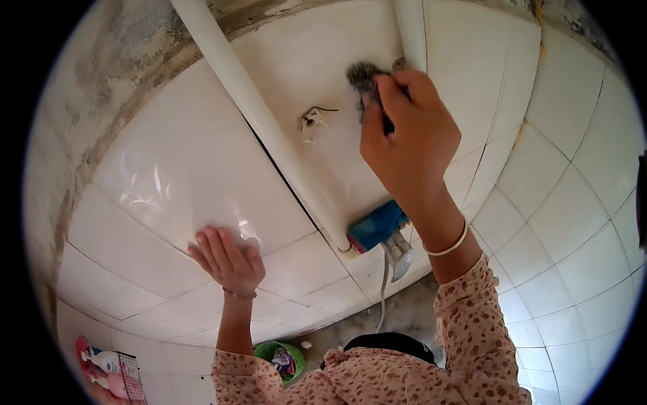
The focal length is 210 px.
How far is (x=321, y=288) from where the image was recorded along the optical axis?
23.35 inches

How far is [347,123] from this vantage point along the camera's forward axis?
21.4 centimetres

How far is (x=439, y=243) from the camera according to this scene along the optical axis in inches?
8.41

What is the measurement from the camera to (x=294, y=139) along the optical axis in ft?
0.647

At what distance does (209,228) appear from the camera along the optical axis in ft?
0.767

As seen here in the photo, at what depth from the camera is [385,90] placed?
152mm

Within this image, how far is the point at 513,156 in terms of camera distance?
0.463m

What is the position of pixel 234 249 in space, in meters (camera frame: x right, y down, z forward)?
(-0.148, 0.067, 0.268)

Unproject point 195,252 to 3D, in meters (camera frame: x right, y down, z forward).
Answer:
(-0.212, 0.075, 0.250)

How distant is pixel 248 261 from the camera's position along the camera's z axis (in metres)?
0.299

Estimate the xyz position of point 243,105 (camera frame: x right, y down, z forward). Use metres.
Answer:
(-0.075, -0.077, 0.141)

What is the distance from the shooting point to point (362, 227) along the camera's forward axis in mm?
351
